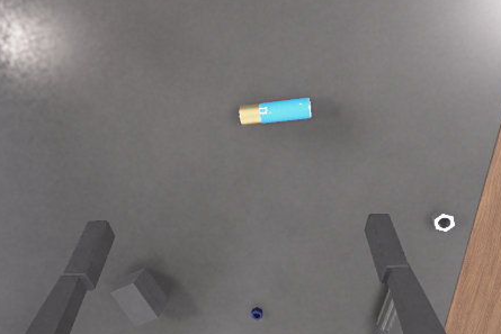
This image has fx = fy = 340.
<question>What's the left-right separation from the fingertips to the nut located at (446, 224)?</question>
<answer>14.8 centimeters right</answer>
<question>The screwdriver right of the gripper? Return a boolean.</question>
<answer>true</answer>
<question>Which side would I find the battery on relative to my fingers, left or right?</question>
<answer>right</answer>
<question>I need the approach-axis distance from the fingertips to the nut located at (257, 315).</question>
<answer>6.5 centimeters</answer>
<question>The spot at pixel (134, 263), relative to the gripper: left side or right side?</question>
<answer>left</answer>
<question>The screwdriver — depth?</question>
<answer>28.5 centimeters</answer>
